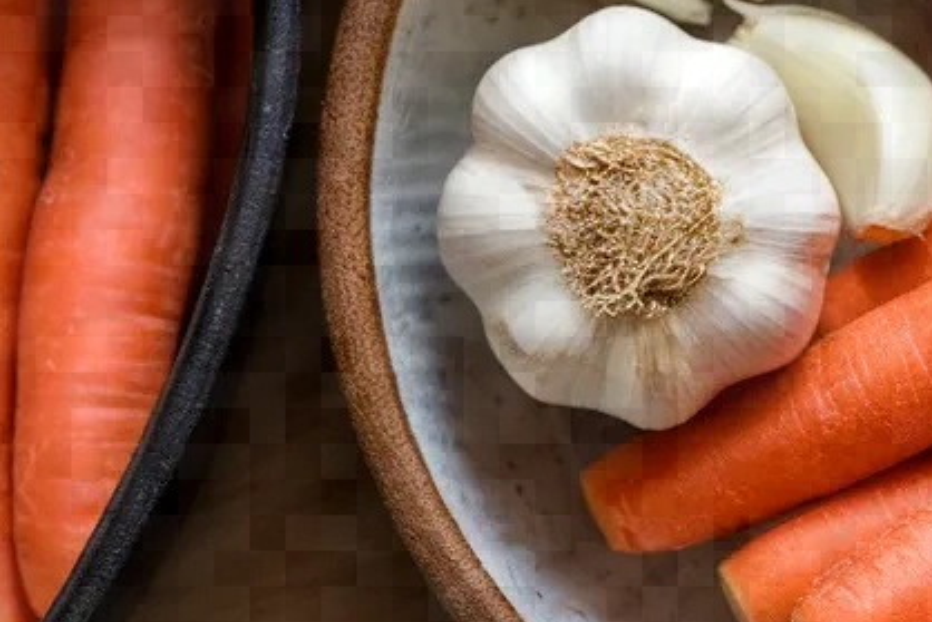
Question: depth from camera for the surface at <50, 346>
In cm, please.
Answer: Estimated at 50.9 cm.

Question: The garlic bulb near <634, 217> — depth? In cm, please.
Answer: It's 49.5 cm away.

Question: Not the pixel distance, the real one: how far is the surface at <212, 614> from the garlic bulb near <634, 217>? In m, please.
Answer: 0.097 m

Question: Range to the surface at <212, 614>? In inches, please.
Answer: Roughly 21.0 in from the viewpoint.

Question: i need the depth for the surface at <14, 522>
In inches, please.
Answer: Close to 20.3 in.

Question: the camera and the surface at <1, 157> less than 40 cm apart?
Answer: no

